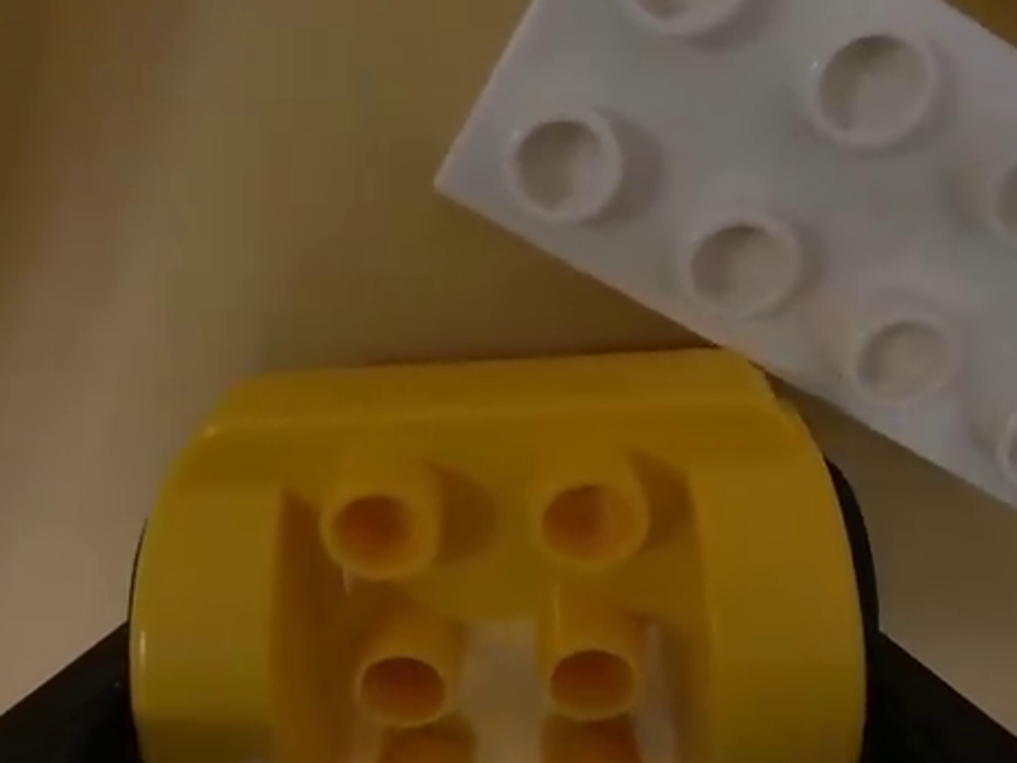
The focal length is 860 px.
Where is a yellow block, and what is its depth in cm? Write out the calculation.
Pixel: (635, 506)
Endpoints: (134, 590), (854, 590)
Size in pixels = 854 - 134 = 720 px
Physical size ≈ 5.3 cm
Depth = focal length * physical size / size in pixels = 860 * 5.3 / 720 = 6.3 cm
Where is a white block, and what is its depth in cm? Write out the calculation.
Pixel: (742, 123)
Endpoints: (753, 357), (951, 7)
Size in pixels = sqrt((951 - 753)^2 + (357 - 7)^2) = 402 px
Physical size ≈ 3.2 cm
Depth = focal length * physical size / size in pixels = 860 * 3.2 / 402 = 6.8 cm
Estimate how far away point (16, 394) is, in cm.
9.2
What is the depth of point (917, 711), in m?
0.06
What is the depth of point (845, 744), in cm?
6.1
